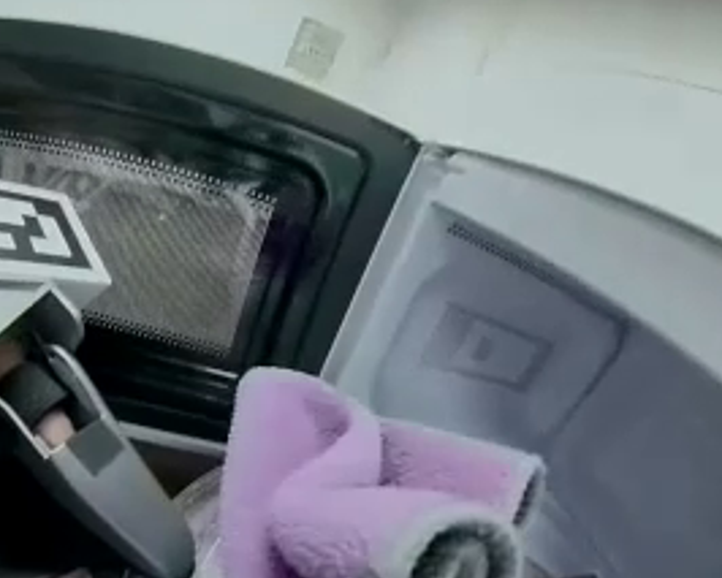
**Question:** Between the point at (175, 248) and the purple cloth located at (332, 554), how far is it? (Unit: centimeters) Answer in JSON.
**Answer:** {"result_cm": 22.5}

**Question:** closest to cam between the point at (85, 196) and the purple cloth located at (332, 554)? Answer in JSON.
**Answer:** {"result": "purple cloth located at (332, 554)"}

**Question:** is the point at (612, 221) more distant from the lens than the point at (601, 430)
Answer in JSON.
**Answer:** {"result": false}

